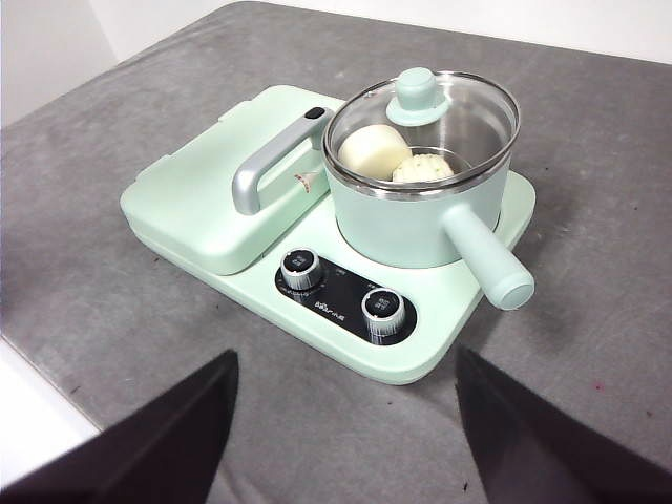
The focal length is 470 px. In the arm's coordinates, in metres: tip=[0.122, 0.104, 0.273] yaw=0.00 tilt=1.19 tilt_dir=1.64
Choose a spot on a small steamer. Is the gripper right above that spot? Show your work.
Small steamer: at (420, 215)
Going straight down, the gripper lands: below the picture
Error right in the picture ≈ 0.035 m
Error up in the picture ≈ 0.208 m
Picture right, in the arm's axes = (cos(yaw), sin(yaw)) = (cos(0.00), sin(0.00)) = (1.000, 0.000)
Picture up, in the arm's axes = (-sin(yaw), cos(yaw)) = (0.000, 1.000)
Move = error right × picture right + error up × picture up = 0.035 × (1.000, 0.000) + 0.208 × (0.000, 1.000) = (0.035, 0.208) m
Target = tip + move = (0.122, 0.104) + (0.035, 0.208) = (0.157, 0.312) m
Length of the move = √(0.035² + 0.208²) = 0.211 m
Lined up (within 0.02 m)? 0.211 ≥ 0.02, so no
